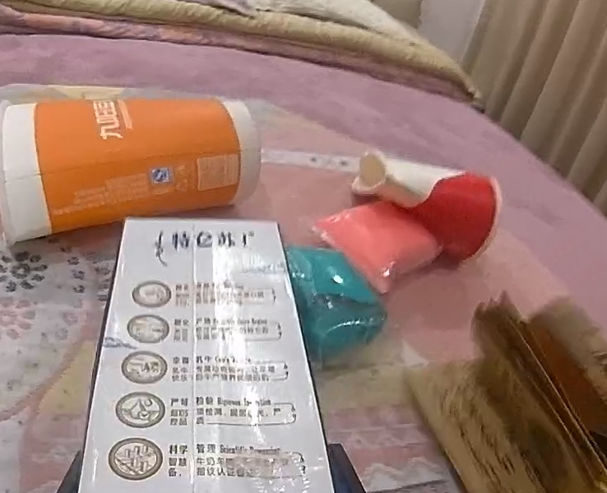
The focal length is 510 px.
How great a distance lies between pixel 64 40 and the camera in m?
1.162

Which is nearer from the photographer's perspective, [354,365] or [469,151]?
[354,365]

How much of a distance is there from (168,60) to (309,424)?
3.977 ft

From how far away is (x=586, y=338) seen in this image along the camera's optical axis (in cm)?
17.3

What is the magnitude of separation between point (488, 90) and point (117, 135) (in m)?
2.618

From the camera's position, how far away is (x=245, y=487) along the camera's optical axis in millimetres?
92

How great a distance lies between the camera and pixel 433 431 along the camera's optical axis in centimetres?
17.8

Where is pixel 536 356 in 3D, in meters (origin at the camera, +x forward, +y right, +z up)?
(0.165, 0.085, -0.035)

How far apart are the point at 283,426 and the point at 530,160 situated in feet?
5.235

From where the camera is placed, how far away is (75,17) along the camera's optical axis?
1.211 m

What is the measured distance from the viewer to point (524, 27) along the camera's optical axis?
2194mm

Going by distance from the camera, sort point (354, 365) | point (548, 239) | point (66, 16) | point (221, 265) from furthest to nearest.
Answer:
point (66, 16) > point (548, 239) > point (354, 365) > point (221, 265)

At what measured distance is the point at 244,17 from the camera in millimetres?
1447

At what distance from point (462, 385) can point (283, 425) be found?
0.114 m

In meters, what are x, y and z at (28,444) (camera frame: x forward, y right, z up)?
(0.125, -0.081, -0.057)

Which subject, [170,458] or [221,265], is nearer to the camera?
[170,458]

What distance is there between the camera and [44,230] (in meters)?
0.176

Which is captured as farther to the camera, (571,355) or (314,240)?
(314,240)

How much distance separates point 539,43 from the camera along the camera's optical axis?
82.61 inches

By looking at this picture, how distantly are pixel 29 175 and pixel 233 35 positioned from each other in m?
1.401

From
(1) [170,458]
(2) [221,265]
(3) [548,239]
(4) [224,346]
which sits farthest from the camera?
(3) [548,239]

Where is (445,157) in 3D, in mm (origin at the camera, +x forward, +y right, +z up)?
(1138, 331, 212)

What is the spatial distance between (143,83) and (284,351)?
0.976 meters
